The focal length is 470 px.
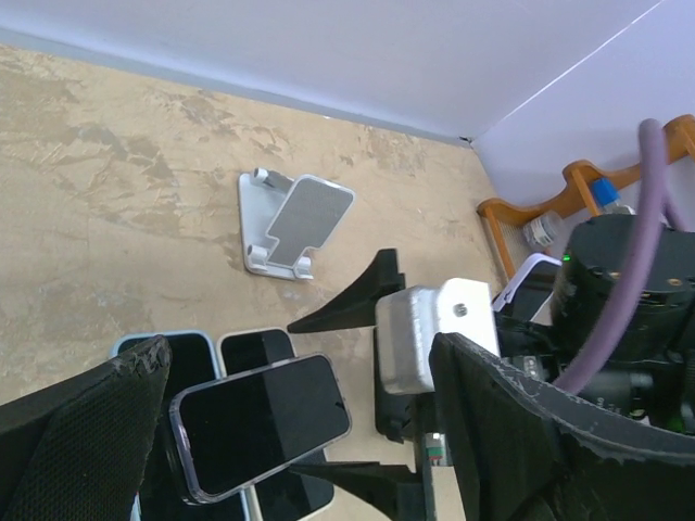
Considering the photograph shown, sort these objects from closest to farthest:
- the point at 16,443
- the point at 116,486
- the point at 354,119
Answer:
the point at 16,443, the point at 116,486, the point at 354,119

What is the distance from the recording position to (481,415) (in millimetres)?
113

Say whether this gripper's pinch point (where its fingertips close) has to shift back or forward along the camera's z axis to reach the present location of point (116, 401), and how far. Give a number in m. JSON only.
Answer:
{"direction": "back", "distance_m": 0.042}

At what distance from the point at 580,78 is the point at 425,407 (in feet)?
2.713

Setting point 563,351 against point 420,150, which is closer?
point 563,351

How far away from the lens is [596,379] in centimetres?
23.8

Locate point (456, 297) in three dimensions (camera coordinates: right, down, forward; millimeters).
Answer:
(43, 15, 187)

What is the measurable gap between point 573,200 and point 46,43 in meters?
0.765

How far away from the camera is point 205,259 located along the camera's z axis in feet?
1.319

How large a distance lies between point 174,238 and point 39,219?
0.099 m

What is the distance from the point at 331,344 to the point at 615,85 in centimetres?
70.2

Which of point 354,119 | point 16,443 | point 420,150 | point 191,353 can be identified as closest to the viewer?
point 16,443

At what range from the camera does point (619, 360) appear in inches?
9.02

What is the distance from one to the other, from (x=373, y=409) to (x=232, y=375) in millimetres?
165

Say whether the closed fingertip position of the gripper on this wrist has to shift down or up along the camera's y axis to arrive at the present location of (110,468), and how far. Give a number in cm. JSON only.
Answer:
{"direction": "down", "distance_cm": 2.1}

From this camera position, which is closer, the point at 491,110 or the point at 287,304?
the point at 287,304

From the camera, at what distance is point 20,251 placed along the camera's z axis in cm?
30.5

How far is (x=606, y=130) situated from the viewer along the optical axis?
0.819m

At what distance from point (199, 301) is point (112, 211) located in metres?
0.098

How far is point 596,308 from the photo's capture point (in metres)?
0.208

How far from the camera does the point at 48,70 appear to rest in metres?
0.380

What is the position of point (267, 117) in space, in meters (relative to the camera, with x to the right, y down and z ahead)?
(-0.094, -0.167, 0.543)

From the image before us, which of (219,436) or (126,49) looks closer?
(219,436)

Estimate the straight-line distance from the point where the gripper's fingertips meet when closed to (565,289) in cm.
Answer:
13.6

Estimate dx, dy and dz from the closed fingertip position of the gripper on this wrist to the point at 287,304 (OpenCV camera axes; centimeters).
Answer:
(-4.5, 1.5, 29.2)

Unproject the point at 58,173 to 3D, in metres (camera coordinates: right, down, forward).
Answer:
(-0.220, -0.066, 0.346)

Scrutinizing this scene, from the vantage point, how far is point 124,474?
110mm
